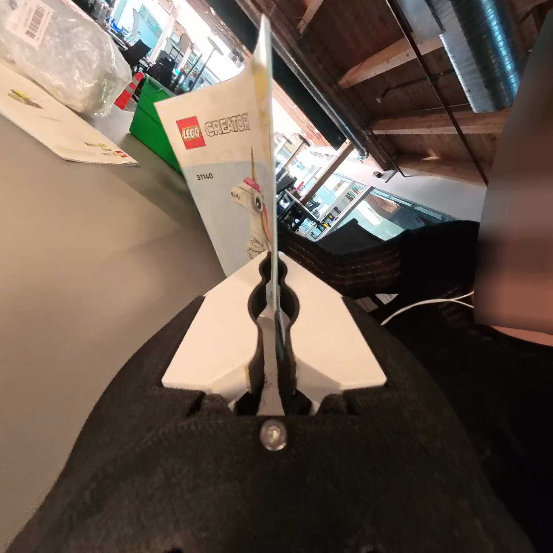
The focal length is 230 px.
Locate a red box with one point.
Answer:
[125, 95]

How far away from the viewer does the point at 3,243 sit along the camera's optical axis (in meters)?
0.13

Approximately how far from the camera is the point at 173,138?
142mm

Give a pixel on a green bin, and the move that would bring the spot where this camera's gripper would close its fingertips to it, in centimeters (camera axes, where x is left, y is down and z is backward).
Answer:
[152,125], offset (23.3, -26.9, -28.5)

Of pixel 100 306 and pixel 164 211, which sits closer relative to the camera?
pixel 100 306

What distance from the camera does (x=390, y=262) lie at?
17.27 inches

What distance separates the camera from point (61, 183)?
0.21 metres

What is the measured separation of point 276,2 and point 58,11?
6.31 m

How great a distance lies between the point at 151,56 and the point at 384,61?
4.54 m

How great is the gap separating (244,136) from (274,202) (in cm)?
4.4

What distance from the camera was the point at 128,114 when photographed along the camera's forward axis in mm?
543

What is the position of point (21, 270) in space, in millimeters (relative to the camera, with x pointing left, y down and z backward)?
(142, -3, -129)

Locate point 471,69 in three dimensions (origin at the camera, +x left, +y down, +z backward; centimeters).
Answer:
(-165.1, -175.4, -196.6)

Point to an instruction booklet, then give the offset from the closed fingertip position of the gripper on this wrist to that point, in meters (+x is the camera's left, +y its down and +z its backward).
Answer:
(221,167), offset (0.033, -0.050, 0.013)

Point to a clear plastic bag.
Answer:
(60, 56)

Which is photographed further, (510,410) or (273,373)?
(510,410)

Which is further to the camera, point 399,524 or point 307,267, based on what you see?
point 307,267

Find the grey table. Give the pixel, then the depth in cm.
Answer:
(75,254), 16.0 cm

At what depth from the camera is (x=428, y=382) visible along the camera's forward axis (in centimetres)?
6.5

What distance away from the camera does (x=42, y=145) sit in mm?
230

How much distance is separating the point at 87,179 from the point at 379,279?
1.491 ft

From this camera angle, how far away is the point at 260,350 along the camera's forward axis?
2.90 inches
